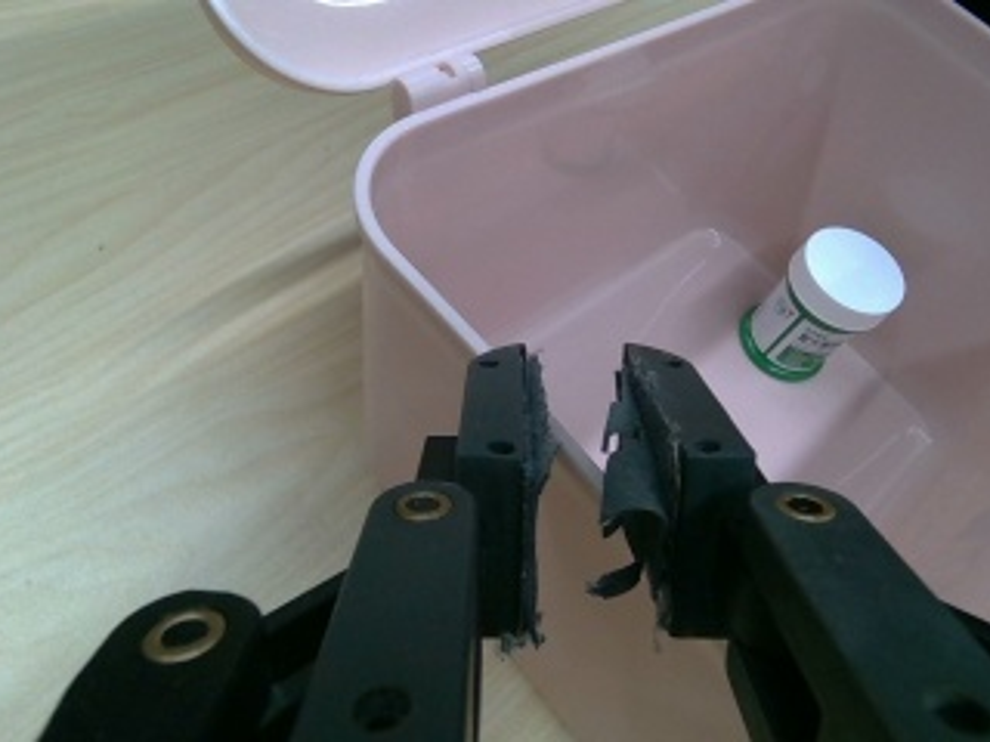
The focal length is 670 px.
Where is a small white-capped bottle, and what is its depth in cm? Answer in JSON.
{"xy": [839, 289], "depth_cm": 24.2}
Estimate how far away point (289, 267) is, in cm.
26.4
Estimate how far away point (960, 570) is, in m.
0.25
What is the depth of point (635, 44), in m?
0.17
